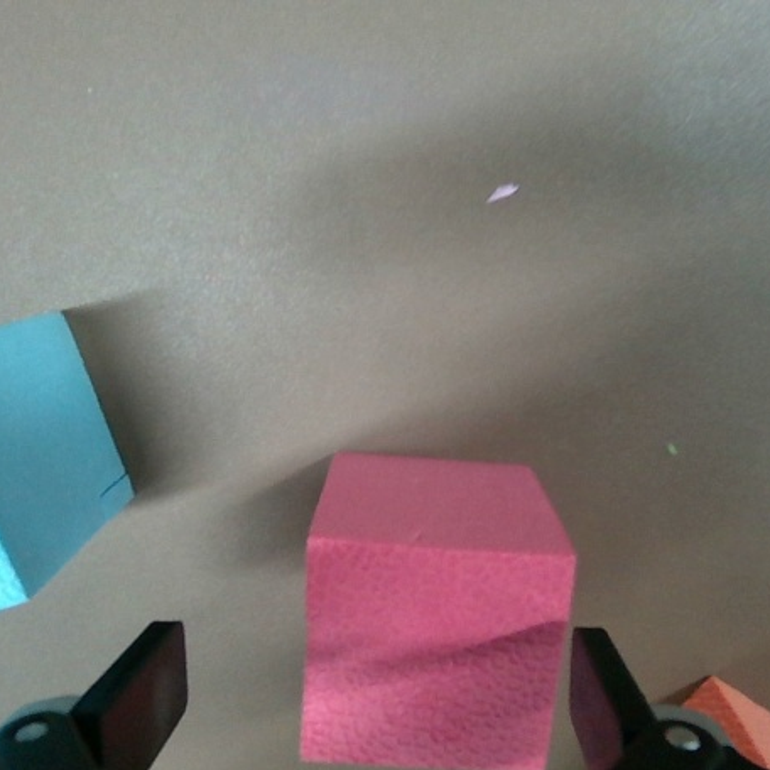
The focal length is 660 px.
[request] A curtain drawn across the picture starting from the right side would cover which first, the orange block at (759,733) or the light blue block at (0,473)?
[reply] The orange block.
[request] Suppose the planner flips the frame vertically. Which side, left or right, holds the orange block at (759,733)?
[reply] Right.
[request] If my eyes are on the pink block at (443,561) and I'm where the camera is, should I glance left or right to spot the light blue block at (0,473)?
[reply] Left.
[request] Discarding the one that sits lower in the picture, which of the light blue block at (0,473) or the orange block at (759,733) is kept?
[reply] The light blue block.
